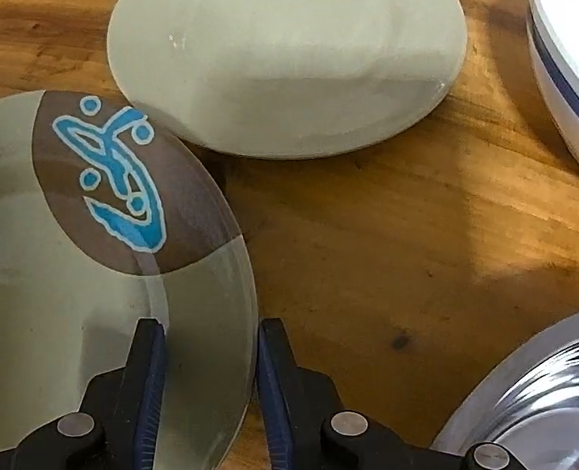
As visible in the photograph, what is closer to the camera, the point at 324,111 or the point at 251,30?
the point at 324,111

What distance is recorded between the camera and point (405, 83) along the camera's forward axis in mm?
165

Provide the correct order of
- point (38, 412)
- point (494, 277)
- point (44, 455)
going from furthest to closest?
point (494, 277) → point (38, 412) → point (44, 455)

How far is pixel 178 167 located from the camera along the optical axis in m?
0.132

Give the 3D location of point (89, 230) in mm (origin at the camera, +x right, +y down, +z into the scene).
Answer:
(-61, -1, 136)

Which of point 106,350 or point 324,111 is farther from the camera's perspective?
point 324,111

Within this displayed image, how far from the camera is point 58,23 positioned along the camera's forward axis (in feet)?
0.688

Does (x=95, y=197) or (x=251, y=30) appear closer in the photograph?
(x=95, y=197)

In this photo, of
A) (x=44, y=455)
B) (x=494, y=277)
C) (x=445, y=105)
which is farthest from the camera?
(x=445, y=105)

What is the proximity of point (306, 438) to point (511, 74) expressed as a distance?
0.177 meters

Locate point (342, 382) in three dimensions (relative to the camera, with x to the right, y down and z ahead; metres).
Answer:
(0.018, 0.046, 0.143)

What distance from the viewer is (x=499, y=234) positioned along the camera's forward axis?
158 mm

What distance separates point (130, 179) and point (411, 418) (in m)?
0.114

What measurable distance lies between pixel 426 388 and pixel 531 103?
0.409ft

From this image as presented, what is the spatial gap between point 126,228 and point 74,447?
0.078 m

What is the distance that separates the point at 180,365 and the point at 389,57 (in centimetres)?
13.6

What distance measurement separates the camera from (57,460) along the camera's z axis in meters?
0.063

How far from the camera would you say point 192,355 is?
0.121m

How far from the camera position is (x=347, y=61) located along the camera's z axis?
178 mm

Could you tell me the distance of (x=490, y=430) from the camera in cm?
10.7

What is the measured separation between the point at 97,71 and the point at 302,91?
97 mm

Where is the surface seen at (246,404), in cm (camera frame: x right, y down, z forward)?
(-1.0, 4.3, 11.3)

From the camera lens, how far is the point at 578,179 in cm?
16.5
